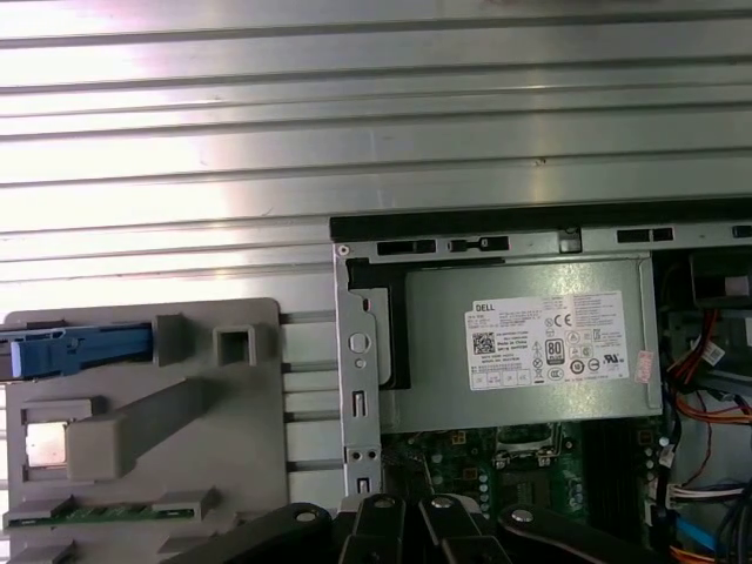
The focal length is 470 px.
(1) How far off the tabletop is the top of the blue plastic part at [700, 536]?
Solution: about 6.6 centimeters
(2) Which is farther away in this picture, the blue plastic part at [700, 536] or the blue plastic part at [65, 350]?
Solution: the blue plastic part at [700, 536]
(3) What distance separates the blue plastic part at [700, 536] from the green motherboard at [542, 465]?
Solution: about 10.9 centimeters
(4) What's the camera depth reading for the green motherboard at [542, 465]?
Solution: about 35.7 centimeters
